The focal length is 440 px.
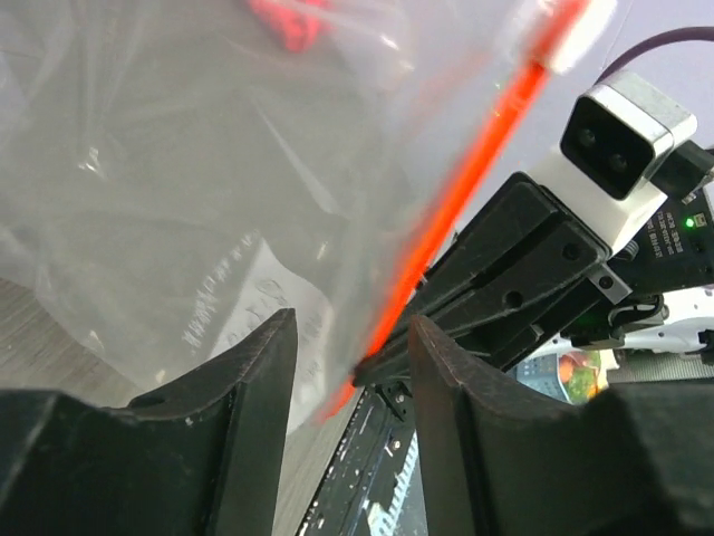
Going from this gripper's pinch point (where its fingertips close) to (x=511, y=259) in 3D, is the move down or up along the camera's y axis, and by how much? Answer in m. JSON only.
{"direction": "up", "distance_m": 0.022}

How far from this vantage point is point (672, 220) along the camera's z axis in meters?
0.236

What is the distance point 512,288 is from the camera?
0.651 feet

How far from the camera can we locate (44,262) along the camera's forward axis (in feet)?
0.925

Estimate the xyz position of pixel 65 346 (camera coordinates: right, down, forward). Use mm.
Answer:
(-189, 49, 280)

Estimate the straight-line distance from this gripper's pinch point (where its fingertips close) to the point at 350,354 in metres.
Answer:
0.054

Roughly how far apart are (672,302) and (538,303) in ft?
0.661

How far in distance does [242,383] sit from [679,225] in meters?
0.251

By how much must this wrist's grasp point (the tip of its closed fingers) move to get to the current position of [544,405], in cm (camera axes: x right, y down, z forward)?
(3.2, 0.5, -8.0)

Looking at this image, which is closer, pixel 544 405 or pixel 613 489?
pixel 613 489

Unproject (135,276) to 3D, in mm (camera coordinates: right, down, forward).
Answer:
(-162, 4, 318)

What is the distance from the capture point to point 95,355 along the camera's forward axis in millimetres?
293

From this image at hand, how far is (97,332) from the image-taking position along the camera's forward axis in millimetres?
297

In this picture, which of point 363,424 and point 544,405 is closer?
point 544,405

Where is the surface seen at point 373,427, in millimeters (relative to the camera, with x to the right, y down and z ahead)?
(19, 181, 504)

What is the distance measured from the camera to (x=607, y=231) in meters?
0.196

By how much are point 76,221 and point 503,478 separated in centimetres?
33.1

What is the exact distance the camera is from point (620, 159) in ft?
0.601

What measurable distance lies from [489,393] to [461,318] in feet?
0.400

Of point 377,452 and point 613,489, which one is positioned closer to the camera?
point 613,489

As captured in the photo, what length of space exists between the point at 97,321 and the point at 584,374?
0.929 m

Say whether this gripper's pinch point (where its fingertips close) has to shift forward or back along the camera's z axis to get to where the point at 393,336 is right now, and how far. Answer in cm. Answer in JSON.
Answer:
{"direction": "forward", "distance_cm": 4.6}

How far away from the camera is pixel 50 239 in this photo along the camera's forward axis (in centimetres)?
28.9

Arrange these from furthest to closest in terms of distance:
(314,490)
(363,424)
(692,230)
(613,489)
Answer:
(363,424) → (314,490) → (692,230) → (613,489)

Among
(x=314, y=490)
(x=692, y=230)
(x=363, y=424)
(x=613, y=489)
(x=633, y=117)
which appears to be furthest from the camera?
(x=363, y=424)

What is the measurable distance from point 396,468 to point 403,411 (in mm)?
66

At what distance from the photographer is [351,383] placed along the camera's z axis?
196 mm
